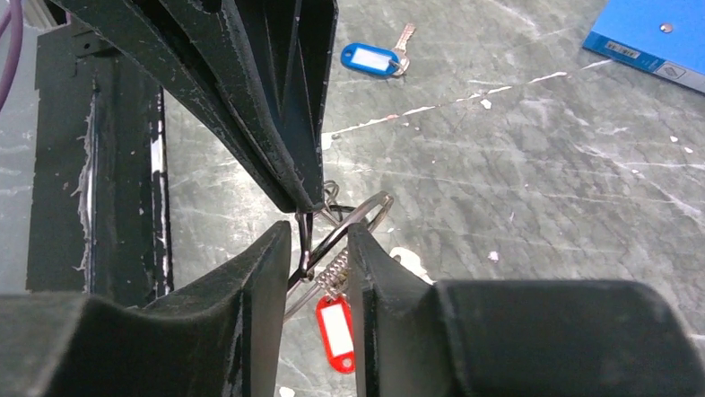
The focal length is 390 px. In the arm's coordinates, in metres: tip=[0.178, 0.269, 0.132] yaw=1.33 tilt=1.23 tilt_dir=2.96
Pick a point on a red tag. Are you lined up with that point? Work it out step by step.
Red tag: pixel (334, 311)
Where the gripper would land if it went straight down: (319, 232)
Gap right in the image ≈ -0.016 m, after correcting for the viewing angle (in raw pixels, the point is right of the landing spot)
Gap up in the image ≈ -0.023 m
Image right, in the arm's axes = (cos(yaw), sin(yaw)) = (cos(1.33), sin(1.33)) = (0.238, 0.971)
Image up, in the arm's axes = (-sin(yaw), cos(yaw)) = (-0.971, 0.238)
Move = gap right * image right + gap up * image up = -0.016 * (0.238, 0.971) + (-0.023) * (-0.971, 0.238) = (0.019, -0.021) m
Target = tip + move = (0.178, 0.269) + (0.019, -0.021) = (0.197, 0.248) m
Distance to move = sqrt(0.019^2 + (-0.021)^2) = 0.028 m
Lined up (within 0.02 m)? 0.028 >= 0.02, so no
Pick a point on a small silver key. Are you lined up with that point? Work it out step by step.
Small silver key: pixel (399, 49)
Where the gripper would land if it went straight down: (319, 232)
Gap right in the image ≈ 0.038 m
Gap up in the image ≈ 0.175 m
Image right, in the arm's axes = (cos(yaw), sin(yaw)) = (cos(1.33), sin(1.33)) = (0.238, 0.971)
Image up, in the arm's axes = (-sin(yaw), cos(yaw)) = (-0.971, 0.238)
Move = gap right * image right + gap up * image up = 0.038 * (0.238, 0.971) + 0.175 * (-0.971, 0.238) = (-0.161, 0.079) m
Target = tip + move = (0.178, 0.269) + (-0.161, 0.079) = (0.017, 0.348) m
Distance to move = sqrt((-0.161)^2 + 0.079^2) = 0.179 m
Lined up (within 0.02 m)? 0.179 >= 0.02, so no
